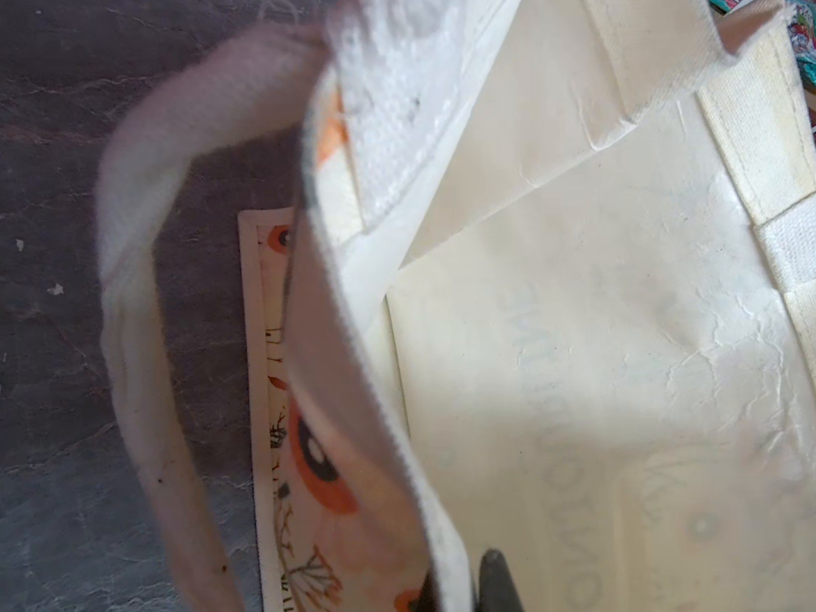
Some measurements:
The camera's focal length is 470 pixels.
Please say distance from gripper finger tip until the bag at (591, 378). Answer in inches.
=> 7.8 inches
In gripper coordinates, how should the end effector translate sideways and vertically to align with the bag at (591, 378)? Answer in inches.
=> 3.0 inches to the right and 2.8 inches down
